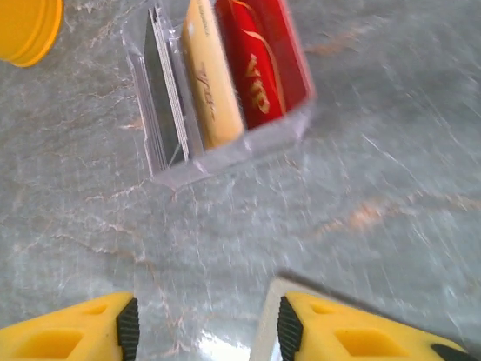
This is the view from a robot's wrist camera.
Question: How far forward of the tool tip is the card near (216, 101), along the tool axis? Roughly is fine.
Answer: 11 cm.

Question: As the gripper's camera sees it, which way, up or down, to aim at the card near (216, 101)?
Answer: Up.

